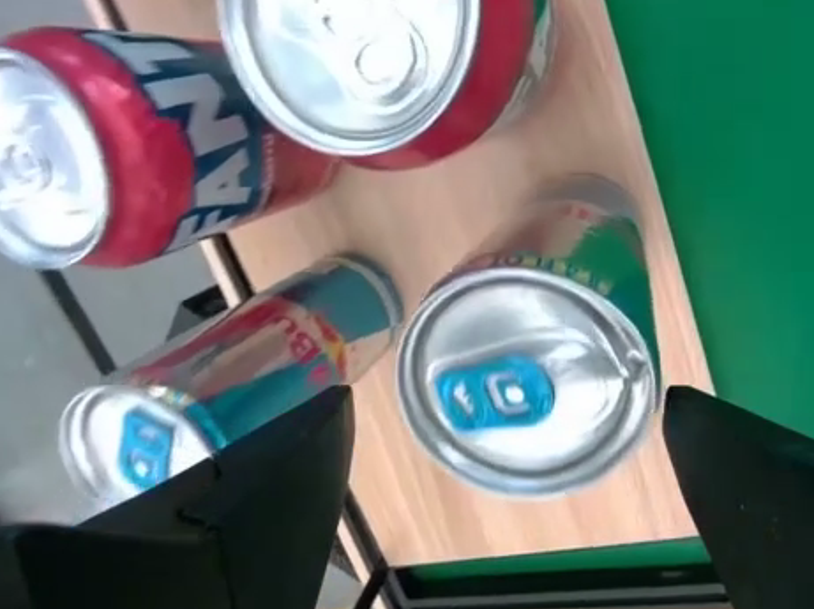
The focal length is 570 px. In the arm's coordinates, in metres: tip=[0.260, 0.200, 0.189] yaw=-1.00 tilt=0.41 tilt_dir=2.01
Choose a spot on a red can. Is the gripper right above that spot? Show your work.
Red can: at (108, 150)
Going straight down, the gripper lands at: (548, 362)
Error right in the picture ≈ -0.112 m
Error up in the picture ≈ 0.048 m
Picture right, in the arm's axes = (cos(yaw), sin(yaw)) = (cos(-1.00), sin(-1.00)) = (0.540, -0.841)
Picture up, in the arm's axes = (-sin(yaw), cos(yaw)) = (0.841, 0.540)
Move = error right · picture right + error up · picture up = -0.112 · (0.540, -0.841) + 0.048 · (0.841, 0.540) = (-0.020, 0.120) m
Target = tip + move = (0.260, 0.200) + (-0.020, 0.120) = (0.240, 0.320) m
Length of the move = √((-0.020)² + 0.120²) = 0.122 m
Lined up (within 0.02 m)? 0.122 ≥ 0.02, so no
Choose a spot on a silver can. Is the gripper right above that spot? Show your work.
Silver can: at (528, 376)
Going straight down, the gripper lands at: (548, 362)
Error right in the picture ≈ -0.004 m
Error up in the picture ≈ -0.005 m
Picture right, in the arm's axes = (cos(yaw), sin(yaw)) = (cos(-1.00), sin(-1.00)) = (0.540, -0.841)
Picture up, in the arm's axes = (-sin(yaw), cos(yaw)) = (0.841, 0.540)
Move = error right · picture right + error up · picture up = -0.004 · (0.540, -0.841) + (-0.005) · (0.841, 0.540) = (-0.006, 0.001) m
Target = tip + move = (0.260, 0.200) + (-0.006, 0.001) = (0.254, 0.201) m
Length of the move = √((-0.006)² + 0.001²) = 0.006 m
Lined up (within 0.02 m)? 0.006 < 0.02, so yes
